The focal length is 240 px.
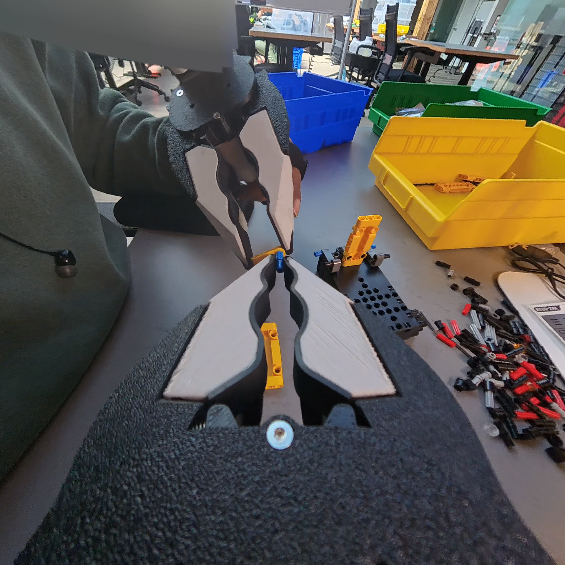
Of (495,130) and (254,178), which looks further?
(495,130)

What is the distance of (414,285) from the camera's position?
0.27 metres

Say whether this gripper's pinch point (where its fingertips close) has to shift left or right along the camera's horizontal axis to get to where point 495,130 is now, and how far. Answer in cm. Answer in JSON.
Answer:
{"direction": "right", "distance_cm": 36.1}

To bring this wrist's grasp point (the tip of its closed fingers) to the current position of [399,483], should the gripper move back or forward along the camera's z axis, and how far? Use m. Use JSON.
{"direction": "back", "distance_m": 0.108}

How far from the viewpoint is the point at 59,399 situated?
0.17 m

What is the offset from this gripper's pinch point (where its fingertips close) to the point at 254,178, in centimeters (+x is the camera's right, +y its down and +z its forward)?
(-2.6, -8.1, 6.4)

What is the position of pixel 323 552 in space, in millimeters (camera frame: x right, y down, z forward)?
(6, 43, 38)

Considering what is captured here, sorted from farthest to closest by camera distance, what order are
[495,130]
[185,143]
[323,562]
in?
[495,130] > [185,143] > [323,562]

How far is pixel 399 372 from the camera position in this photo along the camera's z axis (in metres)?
0.07

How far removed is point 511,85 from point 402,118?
5.77 meters

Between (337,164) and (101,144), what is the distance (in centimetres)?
39.1

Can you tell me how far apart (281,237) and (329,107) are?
440 millimetres

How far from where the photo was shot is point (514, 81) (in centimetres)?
381.6

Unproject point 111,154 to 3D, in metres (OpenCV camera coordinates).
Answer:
(-0.217, -0.163, 0.300)

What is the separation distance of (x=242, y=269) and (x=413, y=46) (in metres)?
3.63

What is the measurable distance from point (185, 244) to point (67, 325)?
0.478 ft

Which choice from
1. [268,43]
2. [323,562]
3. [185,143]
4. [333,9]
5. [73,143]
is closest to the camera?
[323,562]

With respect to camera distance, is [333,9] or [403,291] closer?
[403,291]

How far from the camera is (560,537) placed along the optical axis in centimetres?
14.1

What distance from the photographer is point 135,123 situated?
296 mm

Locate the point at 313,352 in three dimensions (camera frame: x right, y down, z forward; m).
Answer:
(0.010, 0.022, 0.076)

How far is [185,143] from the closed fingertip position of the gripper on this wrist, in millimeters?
121

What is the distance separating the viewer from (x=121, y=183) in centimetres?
31.9

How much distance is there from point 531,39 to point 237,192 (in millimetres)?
6255

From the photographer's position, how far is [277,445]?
0.05 meters

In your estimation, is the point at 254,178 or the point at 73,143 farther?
the point at 73,143

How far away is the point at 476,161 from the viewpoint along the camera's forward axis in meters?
0.43
